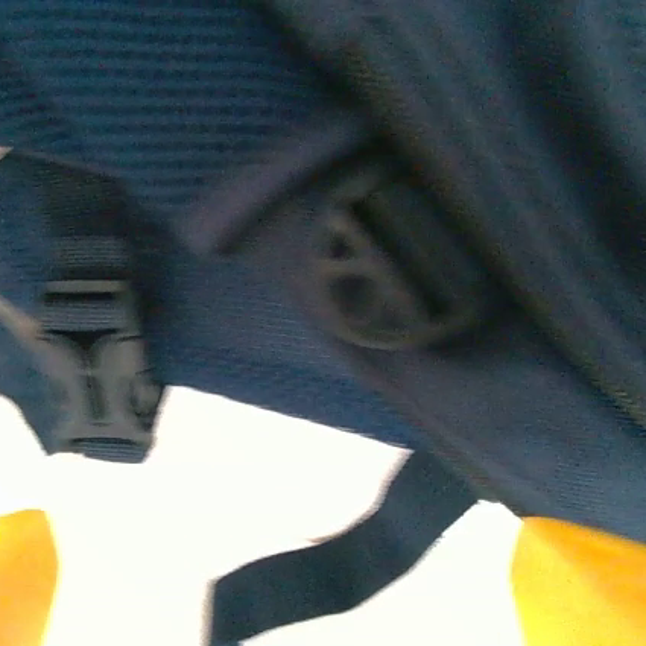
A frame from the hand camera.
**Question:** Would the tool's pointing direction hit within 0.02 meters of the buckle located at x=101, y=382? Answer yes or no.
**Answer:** no

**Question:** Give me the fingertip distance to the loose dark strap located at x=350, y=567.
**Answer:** roughly 0.090 meters

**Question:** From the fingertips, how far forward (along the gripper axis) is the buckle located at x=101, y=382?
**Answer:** roughly 0.058 meters

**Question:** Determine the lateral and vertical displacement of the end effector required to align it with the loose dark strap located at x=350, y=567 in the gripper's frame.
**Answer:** 0.019 meters to the right, then 0.060 meters down

